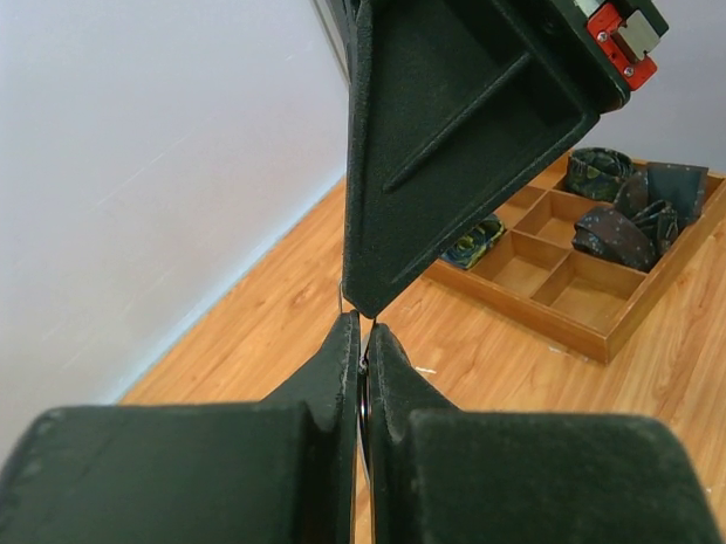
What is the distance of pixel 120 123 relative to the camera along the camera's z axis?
64.0 centimetres

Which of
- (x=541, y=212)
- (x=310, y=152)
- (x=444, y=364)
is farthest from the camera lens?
(x=310, y=152)

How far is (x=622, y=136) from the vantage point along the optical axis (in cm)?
63.5

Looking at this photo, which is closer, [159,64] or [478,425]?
[478,425]

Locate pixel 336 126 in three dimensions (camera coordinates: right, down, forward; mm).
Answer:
(-52, -288, 909)

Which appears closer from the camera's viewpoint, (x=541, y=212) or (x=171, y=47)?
(x=541, y=212)

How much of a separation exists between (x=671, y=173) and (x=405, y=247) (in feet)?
1.61

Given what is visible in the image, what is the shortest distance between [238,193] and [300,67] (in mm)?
254

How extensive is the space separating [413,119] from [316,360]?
0.07m

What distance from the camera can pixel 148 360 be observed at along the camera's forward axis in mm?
741

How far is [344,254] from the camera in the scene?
0.13 metres

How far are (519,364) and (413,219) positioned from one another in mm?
415

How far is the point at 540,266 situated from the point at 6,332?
0.70 meters

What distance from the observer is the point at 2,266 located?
0.59 meters

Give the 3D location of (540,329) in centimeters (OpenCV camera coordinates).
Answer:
(19.7, 6.4, 50.4)

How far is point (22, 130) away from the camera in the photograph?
566 mm

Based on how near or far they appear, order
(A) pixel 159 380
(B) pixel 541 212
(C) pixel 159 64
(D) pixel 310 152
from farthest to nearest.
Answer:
(D) pixel 310 152 → (A) pixel 159 380 → (C) pixel 159 64 → (B) pixel 541 212

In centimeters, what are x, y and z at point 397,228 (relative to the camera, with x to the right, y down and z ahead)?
(1.0, -1.2, 12.7)

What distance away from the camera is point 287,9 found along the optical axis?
772mm

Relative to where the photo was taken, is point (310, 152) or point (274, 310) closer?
point (274, 310)

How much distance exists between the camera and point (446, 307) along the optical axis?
0.59m

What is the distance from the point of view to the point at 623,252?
466 mm

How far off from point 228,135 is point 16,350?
1.440 feet
